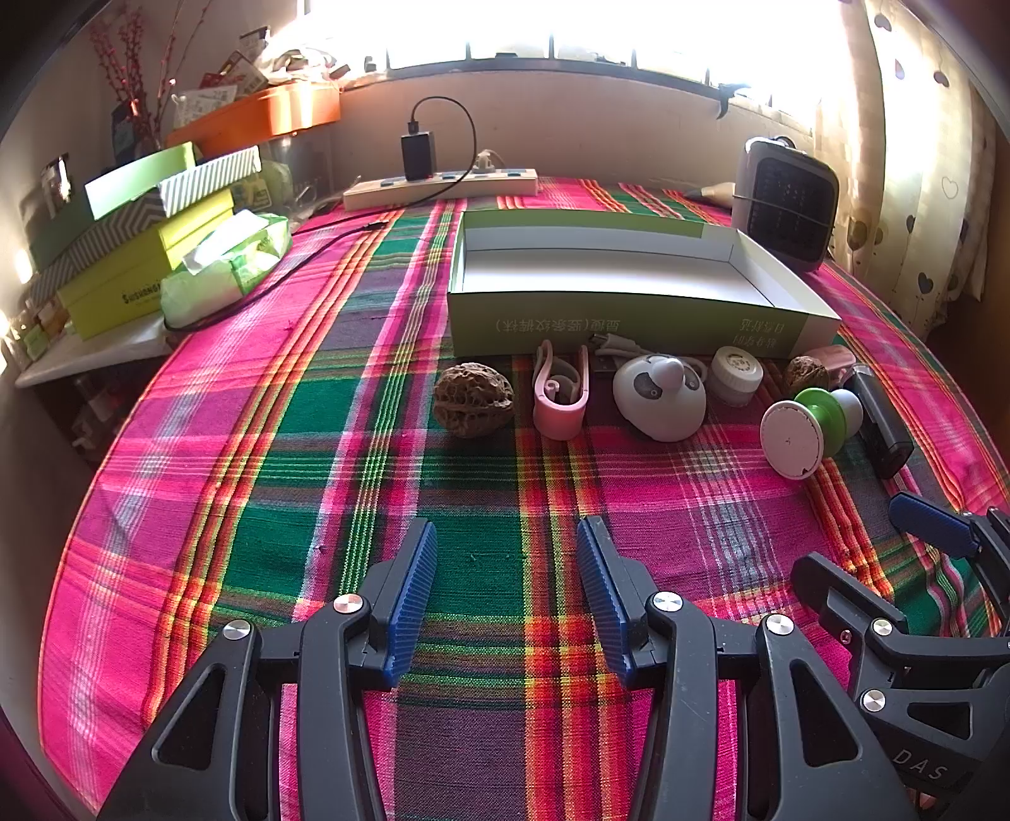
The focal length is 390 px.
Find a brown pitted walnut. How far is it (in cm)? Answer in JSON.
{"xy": [475, 397], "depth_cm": 14.4}
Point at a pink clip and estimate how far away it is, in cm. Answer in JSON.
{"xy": [559, 420], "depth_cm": 14.7}
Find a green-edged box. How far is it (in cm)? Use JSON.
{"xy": [695, 280], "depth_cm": 25.7}
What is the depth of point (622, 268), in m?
0.26
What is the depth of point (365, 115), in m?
0.47
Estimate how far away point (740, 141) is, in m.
0.46
